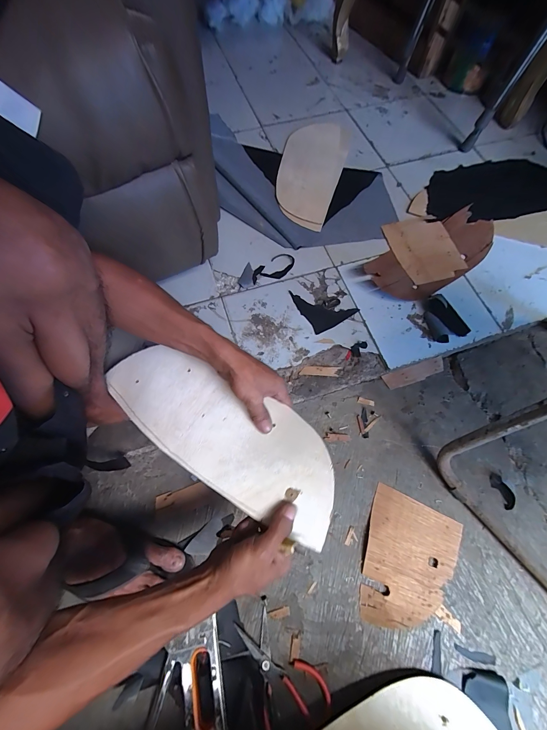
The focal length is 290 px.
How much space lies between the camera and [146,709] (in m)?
0.428

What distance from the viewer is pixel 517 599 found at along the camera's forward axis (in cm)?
48.8

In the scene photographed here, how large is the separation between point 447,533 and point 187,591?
1.485 feet

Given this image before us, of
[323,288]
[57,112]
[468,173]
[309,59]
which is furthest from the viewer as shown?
[309,59]

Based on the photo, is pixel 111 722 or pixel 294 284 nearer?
pixel 111 722

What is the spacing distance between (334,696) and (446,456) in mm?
404

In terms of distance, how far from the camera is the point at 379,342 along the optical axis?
0.670 m

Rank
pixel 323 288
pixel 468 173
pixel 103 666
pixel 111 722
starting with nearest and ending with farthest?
pixel 103 666
pixel 111 722
pixel 323 288
pixel 468 173

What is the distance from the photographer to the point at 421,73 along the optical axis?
3.633ft

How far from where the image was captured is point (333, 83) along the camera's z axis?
3.234 feet

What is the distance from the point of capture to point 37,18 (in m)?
0.307

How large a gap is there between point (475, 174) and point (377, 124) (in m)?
0.339

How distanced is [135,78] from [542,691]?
3.311 ft

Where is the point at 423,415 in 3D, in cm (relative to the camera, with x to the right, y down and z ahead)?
(31.0, 10.6, 61.1)

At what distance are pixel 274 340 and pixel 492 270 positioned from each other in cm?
57.2

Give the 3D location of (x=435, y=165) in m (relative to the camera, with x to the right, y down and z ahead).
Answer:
(0.488, -0.603, 0.889)

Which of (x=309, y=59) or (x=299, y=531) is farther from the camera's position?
(x=309, y=59)

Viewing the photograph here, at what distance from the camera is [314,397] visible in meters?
0.625

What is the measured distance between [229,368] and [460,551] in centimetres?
52.0

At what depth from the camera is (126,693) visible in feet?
1.366

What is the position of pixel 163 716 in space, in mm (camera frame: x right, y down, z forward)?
(-158, 504, 422)

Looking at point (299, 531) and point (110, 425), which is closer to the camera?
point (299, 531)

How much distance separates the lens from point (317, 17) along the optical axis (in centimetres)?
105.9
